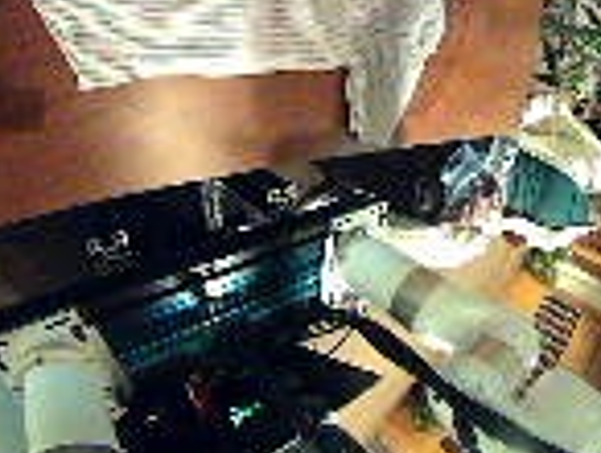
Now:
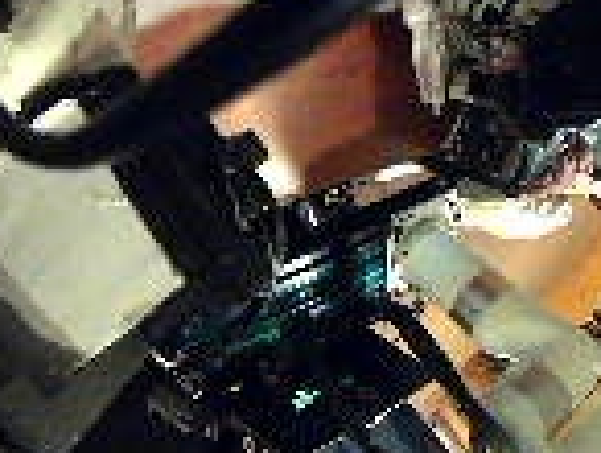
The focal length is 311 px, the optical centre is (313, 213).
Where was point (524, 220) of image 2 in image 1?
[446, 248]
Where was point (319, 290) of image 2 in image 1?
[257, 291]
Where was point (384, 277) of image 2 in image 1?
[319, 285]
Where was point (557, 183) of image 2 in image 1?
[474, 215]
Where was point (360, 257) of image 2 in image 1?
[295, 261]
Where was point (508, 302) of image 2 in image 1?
[445, 294]
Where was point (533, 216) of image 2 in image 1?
[453, 244]
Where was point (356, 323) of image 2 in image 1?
[289, 339]
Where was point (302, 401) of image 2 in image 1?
[238, 417]
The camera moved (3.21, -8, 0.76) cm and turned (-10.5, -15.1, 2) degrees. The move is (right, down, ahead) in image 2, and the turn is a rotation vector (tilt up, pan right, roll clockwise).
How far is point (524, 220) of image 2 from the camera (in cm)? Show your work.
In image 1: (446, 248)
Lens distortion: too large to triangulate
Estimated depth ≈ 75.7 cm
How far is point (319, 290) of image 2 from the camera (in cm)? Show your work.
In image 1: (257, 291)
Lens distortion: small
With the camera's turn undone = (257, 291) rotated by (10.5, 15.1, -2) degrees = (342, 232)
Parallax in y = 232 - 290 = -58 px
Pixels from centre = 232 - 213 = 19 px
Depth = (focal length · move down - pixels from centre · move ahead) / parallax = (311 · (-8) - 19 · 0.76) / (-58) = (-2488 - 14.44) / (-58) = -2502.44 / (-58) = 43.1 cm
